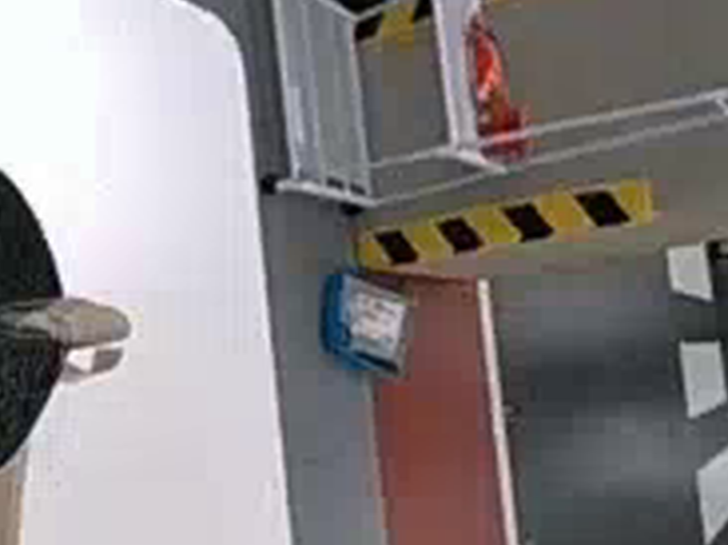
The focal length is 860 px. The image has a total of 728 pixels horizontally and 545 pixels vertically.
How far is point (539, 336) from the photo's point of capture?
3722 mm

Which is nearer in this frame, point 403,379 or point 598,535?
point 403,379

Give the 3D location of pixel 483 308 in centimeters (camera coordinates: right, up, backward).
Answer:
(44.0, -13.6, -320.6)

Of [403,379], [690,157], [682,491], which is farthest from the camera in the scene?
[682,491]

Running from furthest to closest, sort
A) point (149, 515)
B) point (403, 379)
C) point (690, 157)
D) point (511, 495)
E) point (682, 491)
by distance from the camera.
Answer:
point (682, 491) > point (511, 495) > point (403, 379) > point (690, 157) > point (149, 515)

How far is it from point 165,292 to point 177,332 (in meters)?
0.027

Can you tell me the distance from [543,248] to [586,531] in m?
2.006

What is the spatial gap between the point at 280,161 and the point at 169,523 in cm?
168.7

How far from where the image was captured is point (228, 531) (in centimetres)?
57.3

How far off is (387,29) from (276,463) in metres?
1.949

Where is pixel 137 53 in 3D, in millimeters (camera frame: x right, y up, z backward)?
(-151, 145, -576)

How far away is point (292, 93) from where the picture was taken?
2.119 metres

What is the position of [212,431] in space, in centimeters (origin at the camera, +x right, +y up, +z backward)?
(-10.2, -10.8, -57.7)

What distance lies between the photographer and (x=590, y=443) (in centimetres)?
410.9

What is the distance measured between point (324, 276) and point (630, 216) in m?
0.782

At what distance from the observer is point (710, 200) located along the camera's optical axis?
6.611 feet

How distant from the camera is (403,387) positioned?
2590 mm

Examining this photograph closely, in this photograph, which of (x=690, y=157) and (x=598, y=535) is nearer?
(x=690, y=157)

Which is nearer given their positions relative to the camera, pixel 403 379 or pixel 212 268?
pixel 212 268

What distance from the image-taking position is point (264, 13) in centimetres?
221.8

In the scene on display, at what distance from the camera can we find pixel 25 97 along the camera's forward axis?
0.493 meters

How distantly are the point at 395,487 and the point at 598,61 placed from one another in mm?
1270

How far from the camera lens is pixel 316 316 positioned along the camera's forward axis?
2.215 meters
